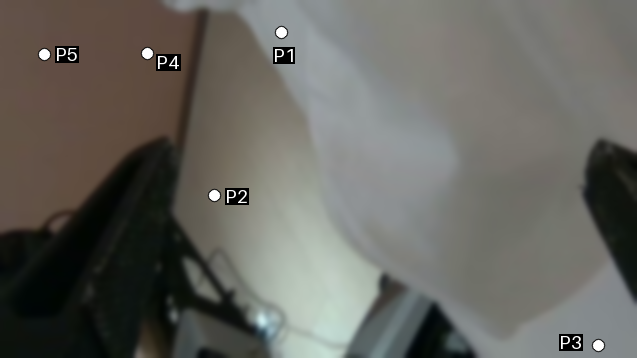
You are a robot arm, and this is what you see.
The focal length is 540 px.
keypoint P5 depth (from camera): 2.0 m
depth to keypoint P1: 0.4 m
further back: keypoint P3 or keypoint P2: keypoint P2
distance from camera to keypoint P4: 2.2 m
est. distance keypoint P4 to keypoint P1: 1.9 m
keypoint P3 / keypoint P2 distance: 2.1 m
